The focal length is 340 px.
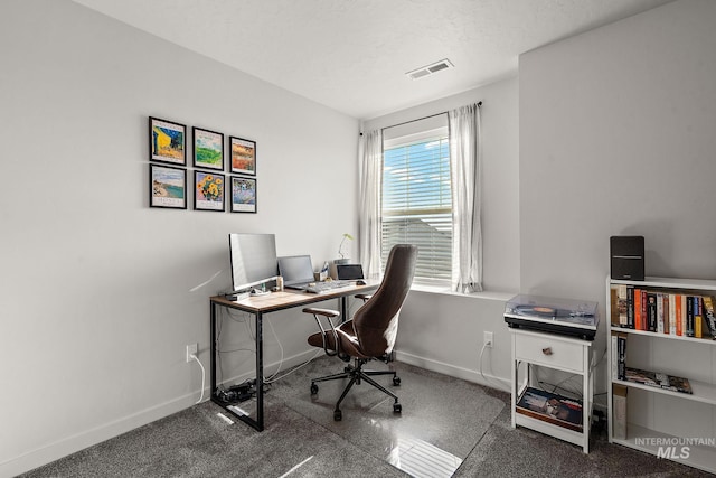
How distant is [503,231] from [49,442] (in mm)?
3425

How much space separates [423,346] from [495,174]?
1.73 m

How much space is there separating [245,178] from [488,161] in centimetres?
214

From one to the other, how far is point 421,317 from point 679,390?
1.83 meters

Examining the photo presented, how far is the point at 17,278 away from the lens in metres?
1.82

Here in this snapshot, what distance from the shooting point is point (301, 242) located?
133 inches

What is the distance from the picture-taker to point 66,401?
6.48ft

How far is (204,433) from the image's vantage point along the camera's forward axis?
2164 mm

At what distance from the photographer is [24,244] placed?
184 cm

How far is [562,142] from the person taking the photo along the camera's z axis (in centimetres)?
243

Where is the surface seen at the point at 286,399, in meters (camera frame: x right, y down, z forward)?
(-0.54, 1.22, 2.62)

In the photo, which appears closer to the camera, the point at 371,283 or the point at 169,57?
the point at 169,57

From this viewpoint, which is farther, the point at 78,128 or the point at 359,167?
the point at 359,167

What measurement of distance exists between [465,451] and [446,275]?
1.70m

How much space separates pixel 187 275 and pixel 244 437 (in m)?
1.17

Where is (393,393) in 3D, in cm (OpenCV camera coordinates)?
(27, 119, 265)

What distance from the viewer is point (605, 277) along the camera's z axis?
228 cm

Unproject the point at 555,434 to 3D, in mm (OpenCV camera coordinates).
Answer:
(1192, 1182, 2074)

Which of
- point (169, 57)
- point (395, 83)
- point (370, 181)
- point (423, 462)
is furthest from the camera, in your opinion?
point (370, 181)

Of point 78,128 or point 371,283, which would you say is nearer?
point 78,128

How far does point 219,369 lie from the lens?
269 centimetres

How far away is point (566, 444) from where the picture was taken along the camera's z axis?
2.03m

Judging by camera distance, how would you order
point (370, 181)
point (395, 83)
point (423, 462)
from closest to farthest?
1. point (423, 462)
2. point (395, 83)
3. point (370, 181)
